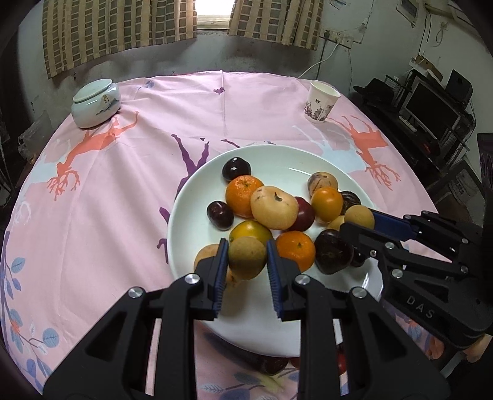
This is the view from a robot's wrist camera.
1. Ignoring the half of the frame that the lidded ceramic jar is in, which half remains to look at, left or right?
right
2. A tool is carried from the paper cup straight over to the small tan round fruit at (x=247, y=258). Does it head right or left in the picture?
left
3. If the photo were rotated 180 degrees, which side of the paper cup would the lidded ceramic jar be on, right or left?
right
